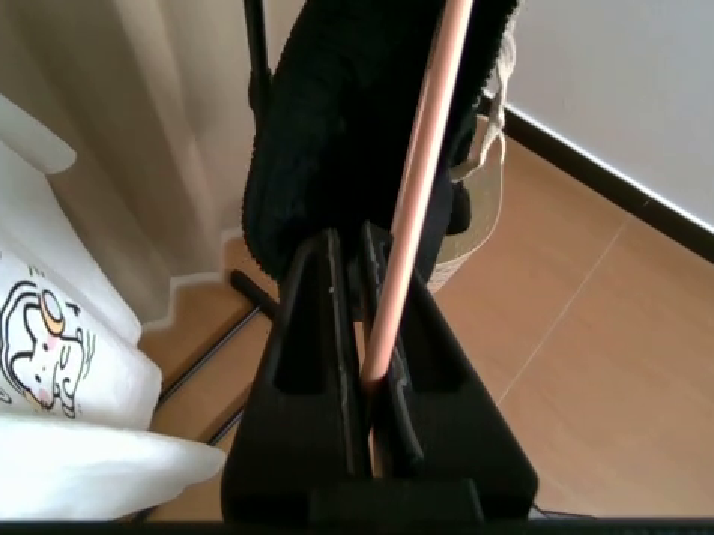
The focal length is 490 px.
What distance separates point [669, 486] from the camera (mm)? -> Roughly 1208 millimetres
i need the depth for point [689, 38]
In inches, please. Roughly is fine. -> Roughly 45 inches
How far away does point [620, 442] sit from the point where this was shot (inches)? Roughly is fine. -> Roughly 49 inches
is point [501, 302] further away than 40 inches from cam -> Yes
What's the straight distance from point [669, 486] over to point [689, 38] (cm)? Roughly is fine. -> Roughly 103 centimetres
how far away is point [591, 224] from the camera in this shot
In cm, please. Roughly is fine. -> Roughly 156 centimetres
